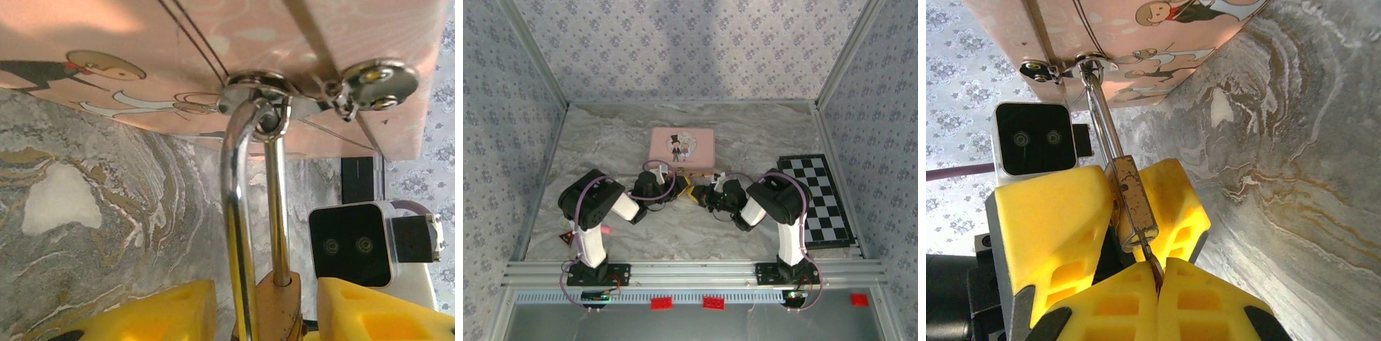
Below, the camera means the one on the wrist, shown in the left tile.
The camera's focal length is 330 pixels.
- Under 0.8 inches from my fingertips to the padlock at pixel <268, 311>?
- Yes.
